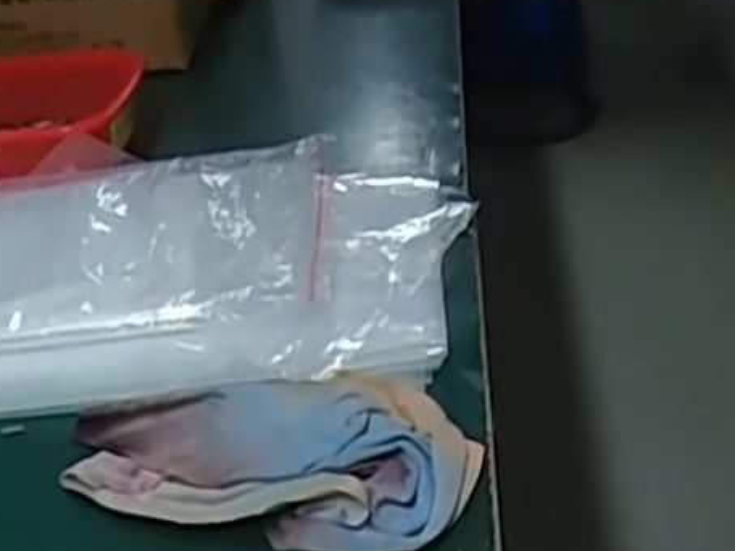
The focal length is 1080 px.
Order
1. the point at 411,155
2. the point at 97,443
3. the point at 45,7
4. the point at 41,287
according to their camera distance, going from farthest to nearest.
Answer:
1. the point at 45,7
2. the point at 411,155
3. the point at 41,287
4. the point at 97,443

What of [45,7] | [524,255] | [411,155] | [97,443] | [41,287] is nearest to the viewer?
[97,443]

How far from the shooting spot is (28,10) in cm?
89.2

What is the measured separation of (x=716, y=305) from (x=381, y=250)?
1073 millimetres

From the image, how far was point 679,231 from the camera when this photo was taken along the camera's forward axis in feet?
5.03

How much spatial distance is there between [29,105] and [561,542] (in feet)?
3.95

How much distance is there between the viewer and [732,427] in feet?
5.44

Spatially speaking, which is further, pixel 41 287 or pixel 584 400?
pixel 584 400

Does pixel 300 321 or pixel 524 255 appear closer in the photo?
pixel 300 321

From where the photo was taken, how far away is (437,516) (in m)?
0.44

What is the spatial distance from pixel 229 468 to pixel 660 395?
1.30m

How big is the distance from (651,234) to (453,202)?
96.6 centimetres

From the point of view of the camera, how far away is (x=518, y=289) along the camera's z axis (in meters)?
1.56

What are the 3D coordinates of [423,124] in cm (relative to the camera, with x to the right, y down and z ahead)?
(4.0, -10.9, 78.8)

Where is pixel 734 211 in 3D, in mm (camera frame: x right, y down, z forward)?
(506, -88, 1487)

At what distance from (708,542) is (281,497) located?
1.46 metres

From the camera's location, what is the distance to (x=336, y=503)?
43.1 centimetres

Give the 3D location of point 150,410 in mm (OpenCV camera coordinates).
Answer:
(-101, 63, 508)

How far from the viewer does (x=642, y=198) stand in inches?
65.26

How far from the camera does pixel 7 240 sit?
603 millimetres

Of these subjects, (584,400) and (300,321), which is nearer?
(300,321)

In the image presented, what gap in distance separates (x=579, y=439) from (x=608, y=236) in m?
0.33

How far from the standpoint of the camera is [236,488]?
45.7cm
